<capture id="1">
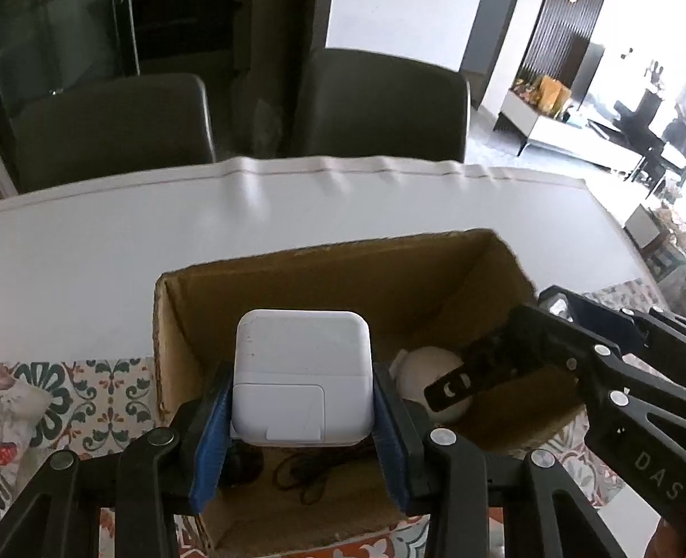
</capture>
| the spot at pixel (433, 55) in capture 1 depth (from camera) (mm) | 1213 |
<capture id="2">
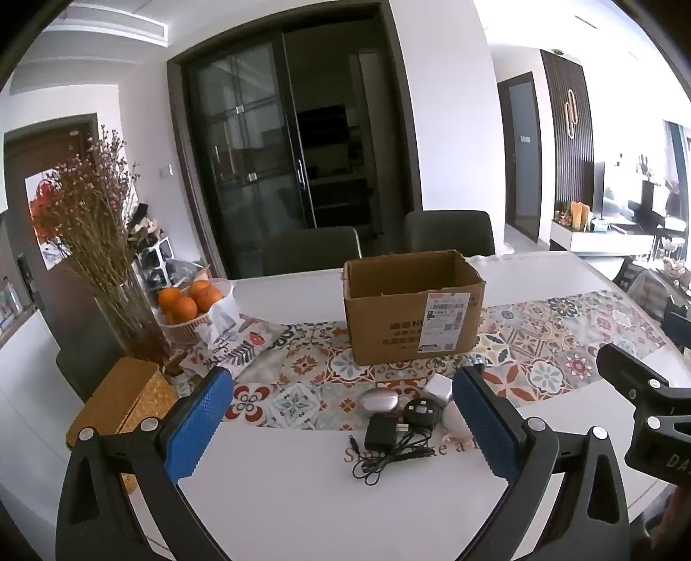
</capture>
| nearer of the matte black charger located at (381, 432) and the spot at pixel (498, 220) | matte black charger located at (381, 432) |
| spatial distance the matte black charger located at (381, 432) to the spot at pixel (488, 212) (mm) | 1702 |
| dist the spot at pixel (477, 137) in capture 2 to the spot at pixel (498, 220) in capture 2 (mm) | 588 |
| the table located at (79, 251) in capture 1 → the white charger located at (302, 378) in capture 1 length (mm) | 402 |
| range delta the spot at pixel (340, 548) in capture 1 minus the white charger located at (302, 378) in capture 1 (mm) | 125 |
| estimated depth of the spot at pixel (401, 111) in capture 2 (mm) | 1307 |
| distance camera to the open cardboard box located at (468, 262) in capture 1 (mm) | 267 |
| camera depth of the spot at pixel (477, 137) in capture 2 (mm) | 1303 |
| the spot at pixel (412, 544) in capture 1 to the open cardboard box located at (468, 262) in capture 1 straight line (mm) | 248 |
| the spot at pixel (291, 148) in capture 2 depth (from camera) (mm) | 1526 |
